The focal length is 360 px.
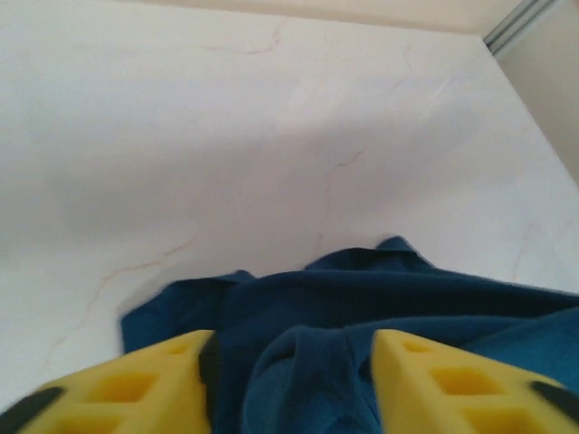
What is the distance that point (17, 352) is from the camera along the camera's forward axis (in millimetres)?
224

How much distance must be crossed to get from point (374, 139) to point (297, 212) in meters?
0.16

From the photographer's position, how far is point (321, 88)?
0.44 metres

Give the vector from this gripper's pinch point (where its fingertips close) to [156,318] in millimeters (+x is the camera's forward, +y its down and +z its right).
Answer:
(167, 40, -100)

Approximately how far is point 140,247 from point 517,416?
0.887 ft

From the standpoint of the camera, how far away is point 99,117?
0.31 metres

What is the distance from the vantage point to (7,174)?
0.863ft

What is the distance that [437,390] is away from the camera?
0.204 feet

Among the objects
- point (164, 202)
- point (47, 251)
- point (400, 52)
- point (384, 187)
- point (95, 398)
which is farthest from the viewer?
point (400, 52)

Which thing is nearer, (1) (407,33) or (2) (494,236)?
(2) (494,236)

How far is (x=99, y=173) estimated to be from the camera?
11.41 inches

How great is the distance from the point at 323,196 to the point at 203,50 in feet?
0.68

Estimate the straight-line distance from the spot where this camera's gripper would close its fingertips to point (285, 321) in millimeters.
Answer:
202

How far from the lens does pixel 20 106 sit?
11.29 inches

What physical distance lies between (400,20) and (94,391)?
64.3cm

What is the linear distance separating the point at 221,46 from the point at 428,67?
1.097 ft

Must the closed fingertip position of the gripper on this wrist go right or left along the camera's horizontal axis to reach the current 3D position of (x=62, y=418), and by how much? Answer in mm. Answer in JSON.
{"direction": "left", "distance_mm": 38}

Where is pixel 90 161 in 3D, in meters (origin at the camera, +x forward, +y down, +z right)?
(0.291, -0.045, -0.164)

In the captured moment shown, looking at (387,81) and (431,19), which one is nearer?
(387,81)

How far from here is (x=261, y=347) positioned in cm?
27.2

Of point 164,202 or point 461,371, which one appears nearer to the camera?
point 461,371

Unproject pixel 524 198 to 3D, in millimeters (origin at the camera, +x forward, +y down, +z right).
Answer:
(509, -26, 338)

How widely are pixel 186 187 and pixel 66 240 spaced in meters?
0.10

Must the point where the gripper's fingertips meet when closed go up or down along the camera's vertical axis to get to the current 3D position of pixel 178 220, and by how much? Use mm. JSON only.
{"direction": "up", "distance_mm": 32}

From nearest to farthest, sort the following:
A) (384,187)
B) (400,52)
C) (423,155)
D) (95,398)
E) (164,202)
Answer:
(95,398) → (164,202) → (384,187) → (423,155) → (400,52)

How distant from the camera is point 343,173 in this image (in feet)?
1.29

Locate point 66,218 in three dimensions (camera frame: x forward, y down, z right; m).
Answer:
(0.267, 0.001, -0.169)
